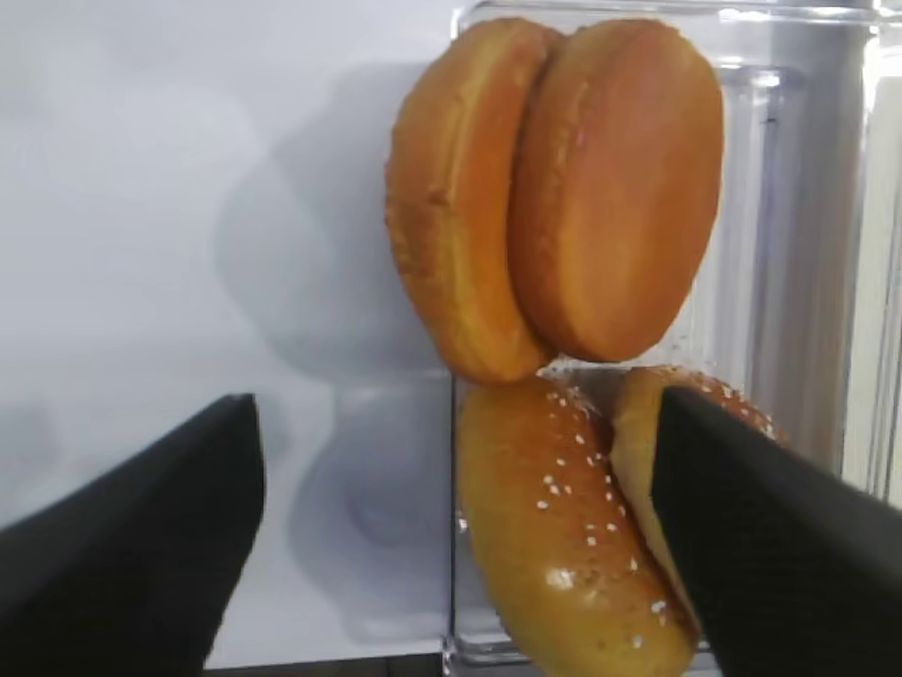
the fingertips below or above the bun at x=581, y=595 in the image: above
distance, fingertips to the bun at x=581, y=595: 64 mm
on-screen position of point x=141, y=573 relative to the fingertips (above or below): below
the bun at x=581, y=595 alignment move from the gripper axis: right by 29 mm and down by 52 mm
